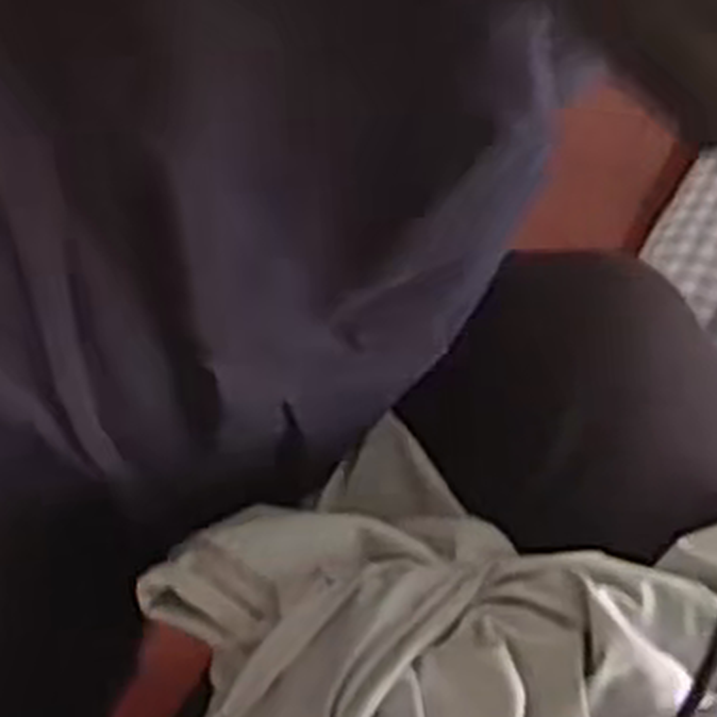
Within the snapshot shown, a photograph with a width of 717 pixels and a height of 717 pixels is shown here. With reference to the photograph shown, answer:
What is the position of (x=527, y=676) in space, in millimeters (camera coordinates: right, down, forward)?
(60, 114, 480)

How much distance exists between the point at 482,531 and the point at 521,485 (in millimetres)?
41

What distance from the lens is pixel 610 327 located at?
0.585m

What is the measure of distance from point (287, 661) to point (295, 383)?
11.4 cm

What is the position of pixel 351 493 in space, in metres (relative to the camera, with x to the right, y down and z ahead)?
(-0.004, 0.067, 0.654)

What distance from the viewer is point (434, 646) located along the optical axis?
49.5 centimetres

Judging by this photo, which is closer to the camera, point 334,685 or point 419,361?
point 334,685

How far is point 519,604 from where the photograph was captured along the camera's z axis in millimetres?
503

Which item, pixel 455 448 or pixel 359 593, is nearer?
pixel 359 593

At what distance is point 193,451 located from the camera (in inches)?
22.42

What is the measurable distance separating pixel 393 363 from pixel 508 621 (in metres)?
0.127

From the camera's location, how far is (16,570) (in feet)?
1.912

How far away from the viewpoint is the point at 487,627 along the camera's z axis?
19.59 inches

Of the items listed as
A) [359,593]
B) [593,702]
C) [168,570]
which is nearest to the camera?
[593,702]

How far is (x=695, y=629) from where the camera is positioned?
1.676 ft

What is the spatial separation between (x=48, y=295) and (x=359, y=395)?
0.156 metres

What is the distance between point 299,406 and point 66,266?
13.1cm

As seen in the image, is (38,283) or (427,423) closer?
(38,283)

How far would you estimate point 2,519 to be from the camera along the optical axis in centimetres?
55.4

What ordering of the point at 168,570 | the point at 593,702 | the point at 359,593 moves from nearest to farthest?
the point at 593,702 < the point at 359,593 < the point at 168,570

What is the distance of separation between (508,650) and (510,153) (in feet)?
0.589

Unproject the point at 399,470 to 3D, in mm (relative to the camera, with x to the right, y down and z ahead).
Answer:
(19, 54, 640)

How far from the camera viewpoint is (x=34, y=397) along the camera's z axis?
521 millimetres
